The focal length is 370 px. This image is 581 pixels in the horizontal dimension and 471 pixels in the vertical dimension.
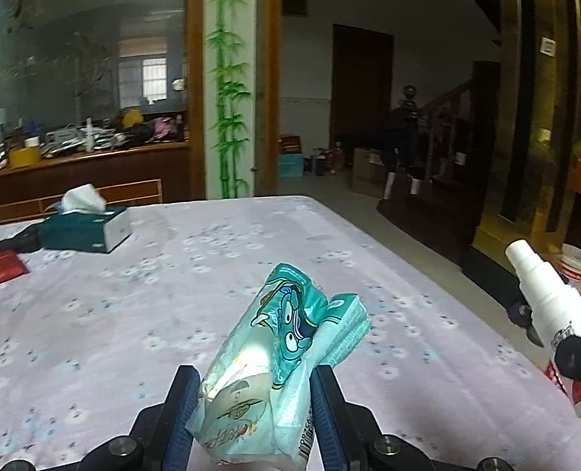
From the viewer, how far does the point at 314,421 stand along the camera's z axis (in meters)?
0.102

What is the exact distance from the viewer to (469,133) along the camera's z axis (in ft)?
10.527

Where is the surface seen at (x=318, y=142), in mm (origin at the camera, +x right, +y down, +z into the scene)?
(392, -1283, 4947)

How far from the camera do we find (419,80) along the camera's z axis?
487.3cm

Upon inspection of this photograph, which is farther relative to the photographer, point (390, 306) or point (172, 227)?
point (172, 227)

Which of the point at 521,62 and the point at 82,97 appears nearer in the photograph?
the point at 82,97

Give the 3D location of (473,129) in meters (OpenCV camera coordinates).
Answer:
(1.785, -1.070, 3.168)

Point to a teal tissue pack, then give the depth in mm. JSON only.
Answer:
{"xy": [278, 367], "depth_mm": 112}

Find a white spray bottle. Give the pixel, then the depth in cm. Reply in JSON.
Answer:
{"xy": [550, 295], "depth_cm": 14.2}

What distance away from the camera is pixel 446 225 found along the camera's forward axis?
2.613 meters

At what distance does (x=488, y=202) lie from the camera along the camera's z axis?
202.6 centimetres

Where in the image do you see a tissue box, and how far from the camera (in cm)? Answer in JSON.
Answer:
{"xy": [87, 233], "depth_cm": 52.2}

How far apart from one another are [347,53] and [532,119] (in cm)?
355.0

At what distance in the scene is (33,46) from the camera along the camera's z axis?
36.73 inches

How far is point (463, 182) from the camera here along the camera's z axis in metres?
3.016

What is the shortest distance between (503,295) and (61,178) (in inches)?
89.19

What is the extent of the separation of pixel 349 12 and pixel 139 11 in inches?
168.08

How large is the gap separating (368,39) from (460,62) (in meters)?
1.335

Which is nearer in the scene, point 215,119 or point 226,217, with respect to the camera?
point 226,217

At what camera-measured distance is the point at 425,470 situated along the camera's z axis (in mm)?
64

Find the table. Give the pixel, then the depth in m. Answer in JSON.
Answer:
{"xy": [78, 361], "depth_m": 0.297}
